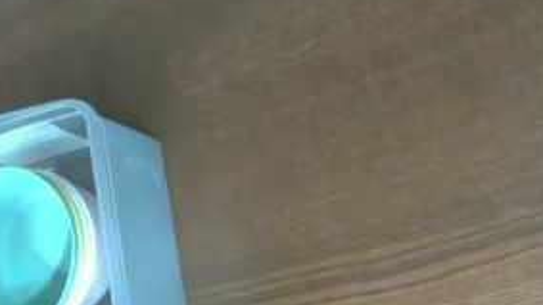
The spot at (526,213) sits 37.7cm from the camera.
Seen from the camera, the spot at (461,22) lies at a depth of 40.7cm.
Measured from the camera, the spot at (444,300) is 38.9cm away.
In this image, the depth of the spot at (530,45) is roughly 38.9cm.
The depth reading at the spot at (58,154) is 47.4cm.
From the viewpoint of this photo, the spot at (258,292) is 43.6cm away.
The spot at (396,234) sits 40.5cm from the camera.
